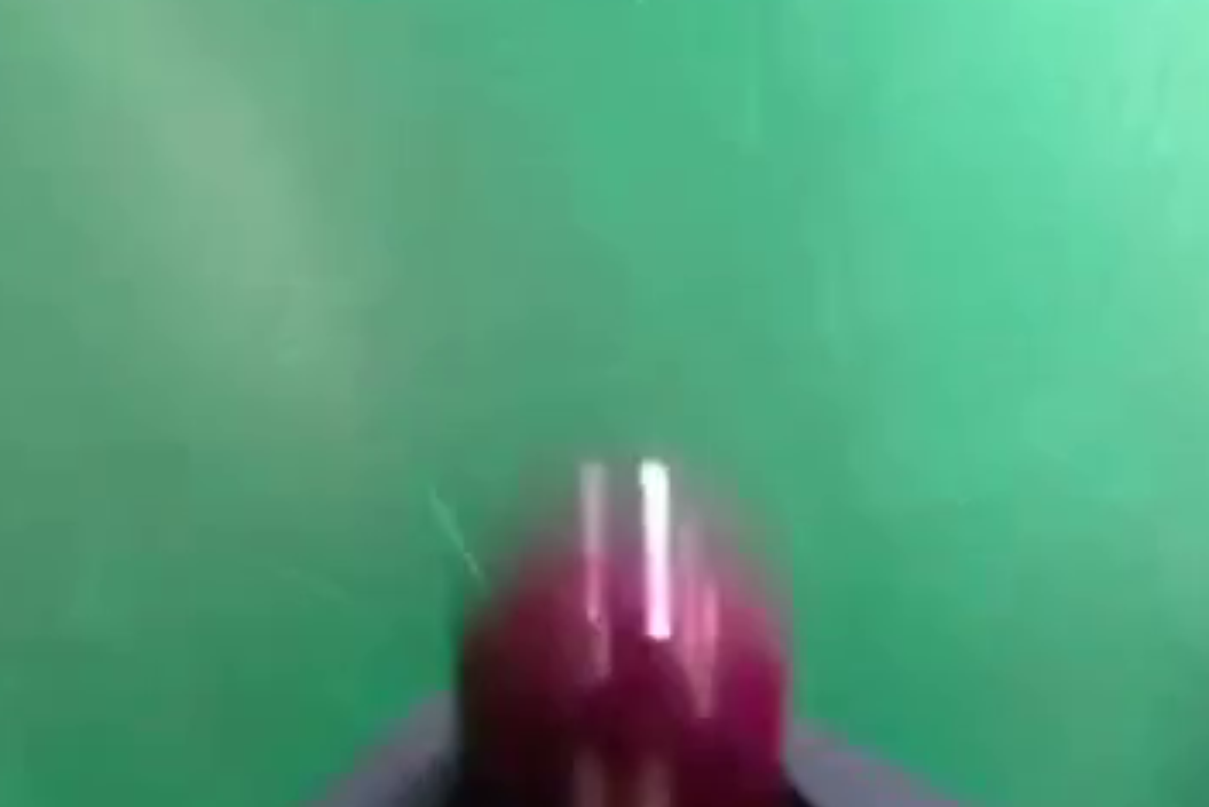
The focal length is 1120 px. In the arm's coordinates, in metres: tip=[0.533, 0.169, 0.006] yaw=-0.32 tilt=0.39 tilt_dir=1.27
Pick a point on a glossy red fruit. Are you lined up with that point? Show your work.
Glossy red fruit: at (616, 671)
Going straight down, the gripper lands at: (625, 756)
Error right in the image ≈ -0.003 m
Error up in the image ≈ 0.009 m
Image right, in the arm's axes = (cos(yaw), sin(yaw)) = (cos(-0.32), sin(-0.32)) = (0.949, -0.315)
Image up, in the arm's axes = (-sin(yaw), cos(yaw)) = (0.315, 0.949)
Move = error right × image right + error up × image up = -0.003 × (0.949, -0.315) + 0.009 × (0.315, 0.949) = (0.000, 0.009) m
New position = tip + move = (0.533, 0.169) + (0.000, 0.009) = (0.533, 0.178) m
Length of the move = √(0.000² + 0.009²) = 0.009 m
Lined up (within 0.02 m)? 0.009 < 0.02, so yes
